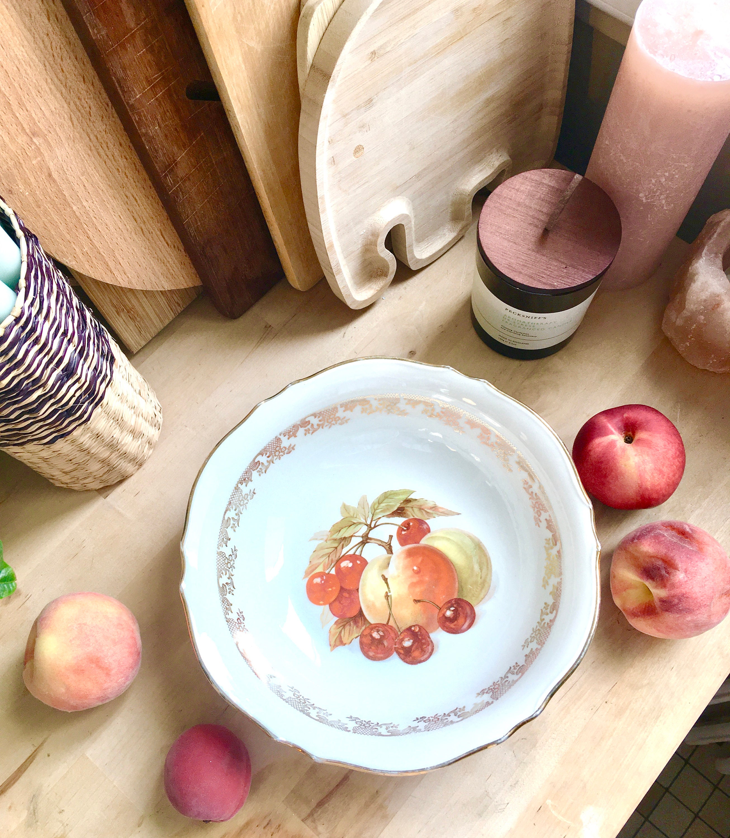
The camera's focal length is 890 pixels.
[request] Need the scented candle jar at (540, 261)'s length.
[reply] 0.109 m.
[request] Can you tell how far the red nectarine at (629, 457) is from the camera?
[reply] 0.500 m.
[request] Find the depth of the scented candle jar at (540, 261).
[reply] 0.490 m.
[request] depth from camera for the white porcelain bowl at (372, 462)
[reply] 0.542 m.
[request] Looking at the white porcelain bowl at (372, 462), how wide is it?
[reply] 0.234 m.
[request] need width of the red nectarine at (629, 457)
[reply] 0.064 m.
